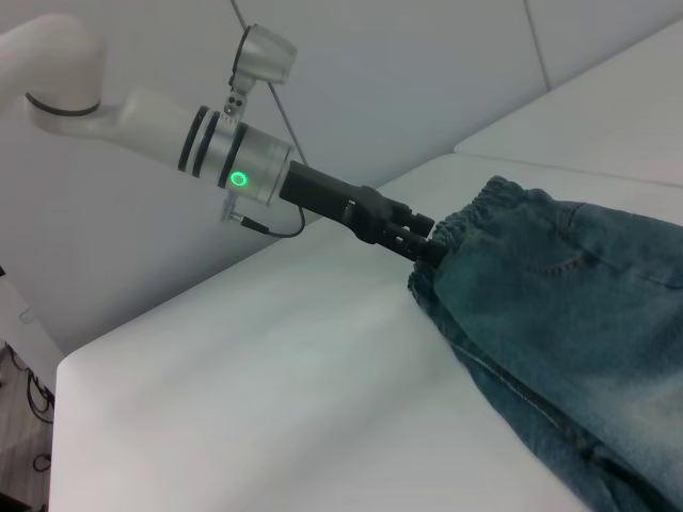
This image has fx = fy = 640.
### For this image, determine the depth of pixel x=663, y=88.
About 80 centimeters from the camera.

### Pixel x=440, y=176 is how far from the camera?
About 85 centimeters from the camera.

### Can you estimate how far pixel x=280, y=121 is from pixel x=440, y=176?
roughly 22 centimeters

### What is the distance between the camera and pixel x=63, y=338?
I'd say 84 centimeters.

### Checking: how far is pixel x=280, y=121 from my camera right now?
83 centimeters or so.

